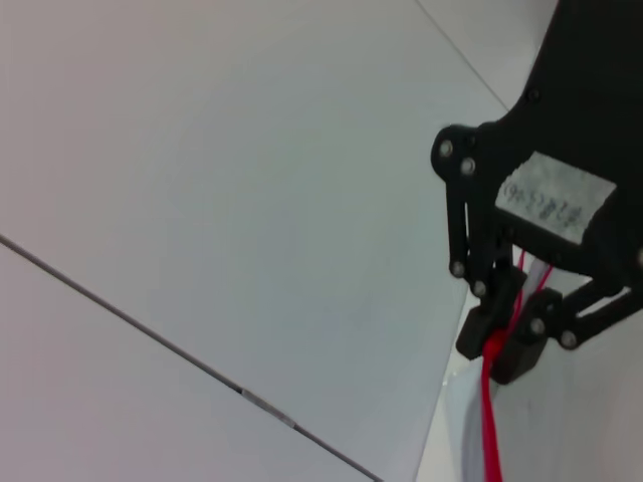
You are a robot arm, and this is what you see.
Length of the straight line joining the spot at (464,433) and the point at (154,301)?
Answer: 24.1 cm
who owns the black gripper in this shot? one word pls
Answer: Unknown
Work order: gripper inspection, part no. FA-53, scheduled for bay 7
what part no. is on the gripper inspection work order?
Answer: The part number is FA-53.
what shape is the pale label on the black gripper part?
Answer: It's roughly rectangular.
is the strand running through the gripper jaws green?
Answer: No, it's red.
